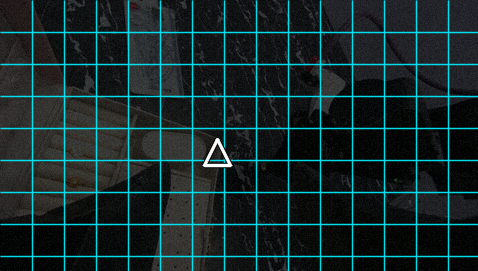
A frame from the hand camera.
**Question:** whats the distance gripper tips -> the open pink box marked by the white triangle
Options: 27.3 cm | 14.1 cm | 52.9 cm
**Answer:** 14.1 cm

